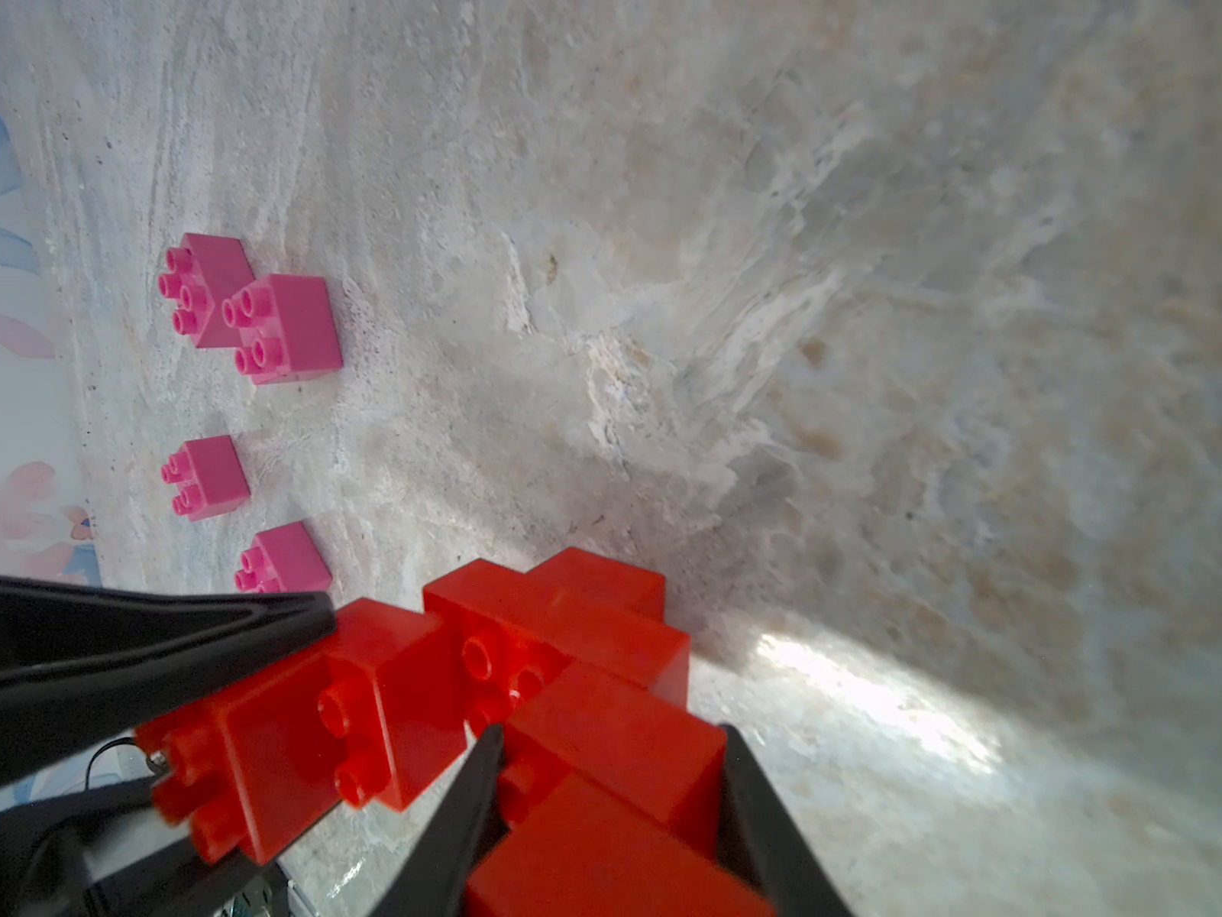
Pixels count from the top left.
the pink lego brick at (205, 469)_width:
3.1 cm
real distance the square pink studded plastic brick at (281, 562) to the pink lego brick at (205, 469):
7.3 cm
